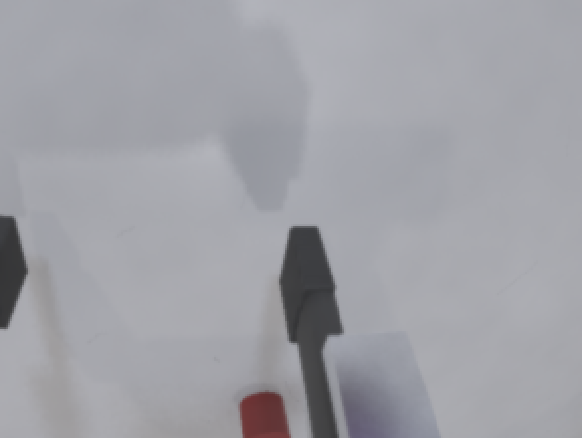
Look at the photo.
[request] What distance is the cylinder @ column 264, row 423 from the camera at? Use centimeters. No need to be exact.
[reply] approximately 21 cm
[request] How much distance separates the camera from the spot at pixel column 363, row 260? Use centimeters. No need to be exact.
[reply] approximately 18 cm
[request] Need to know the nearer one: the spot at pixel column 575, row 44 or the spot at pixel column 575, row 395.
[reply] the spot at pixel column 575, row 44
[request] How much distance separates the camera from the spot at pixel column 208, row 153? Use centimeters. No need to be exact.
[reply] approximately 14 cm
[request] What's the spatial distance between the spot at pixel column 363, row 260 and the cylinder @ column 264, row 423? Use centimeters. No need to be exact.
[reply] approximately 9 cm
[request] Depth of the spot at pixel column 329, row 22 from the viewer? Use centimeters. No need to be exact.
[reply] approximately 13 cm
